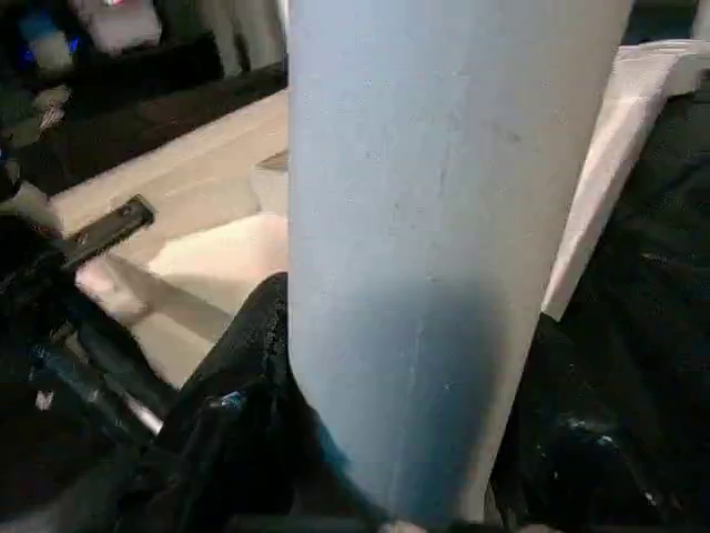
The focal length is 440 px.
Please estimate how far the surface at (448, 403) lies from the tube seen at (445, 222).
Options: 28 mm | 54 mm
28 mm
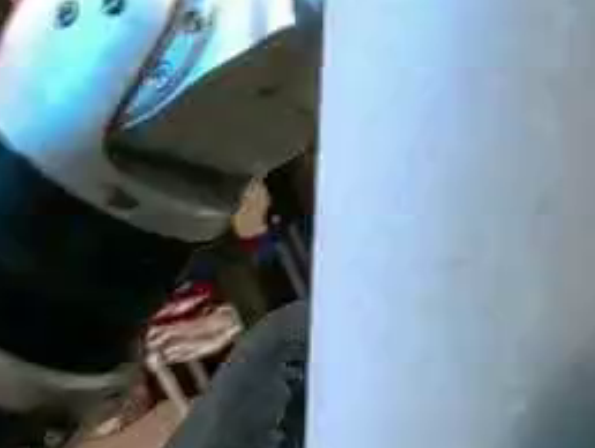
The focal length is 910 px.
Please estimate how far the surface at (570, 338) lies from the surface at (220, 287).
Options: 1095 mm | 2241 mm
2241 mm
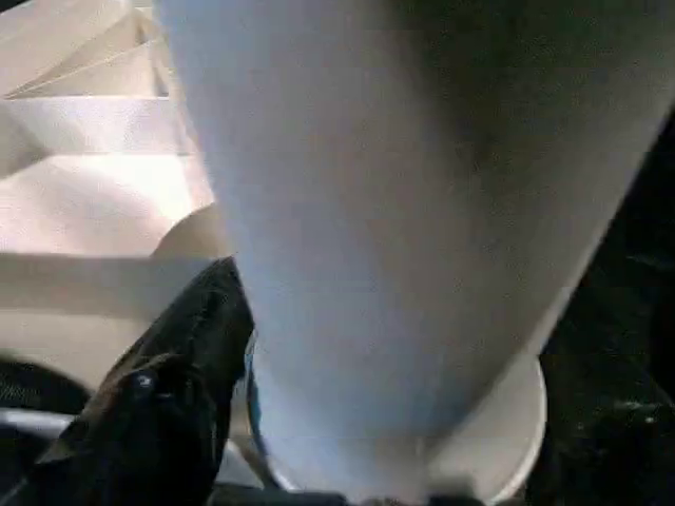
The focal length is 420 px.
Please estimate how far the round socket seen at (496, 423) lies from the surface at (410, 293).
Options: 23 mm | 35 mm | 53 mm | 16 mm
35 mm
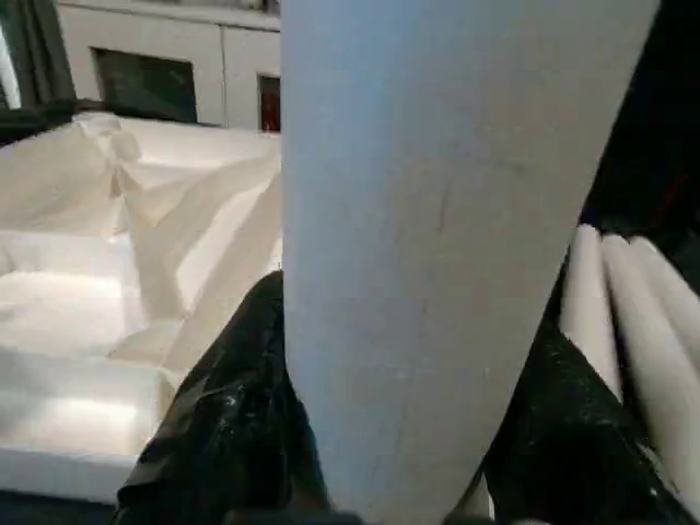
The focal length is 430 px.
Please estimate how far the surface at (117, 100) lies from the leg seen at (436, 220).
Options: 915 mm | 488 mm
915 mm
